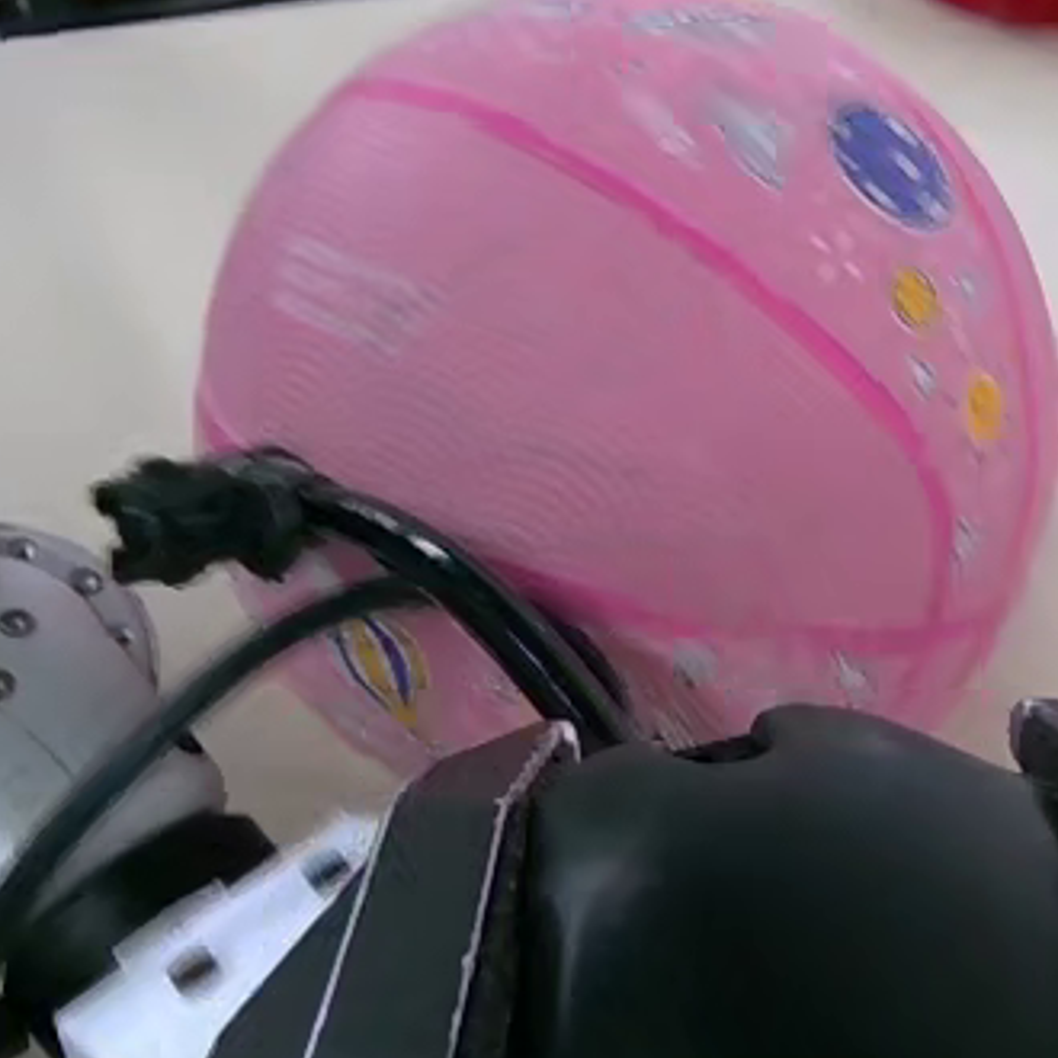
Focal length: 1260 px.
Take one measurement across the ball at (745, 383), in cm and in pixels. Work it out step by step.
True size ≈ 15.7 cm
Endpoints: (318, 111), (1026, 563)
Size in pixels = √((1026 - 318)² + (563 - 111)²) = 840 px
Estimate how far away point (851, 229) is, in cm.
21.2
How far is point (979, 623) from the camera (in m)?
0.246
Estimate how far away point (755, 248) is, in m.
0.204
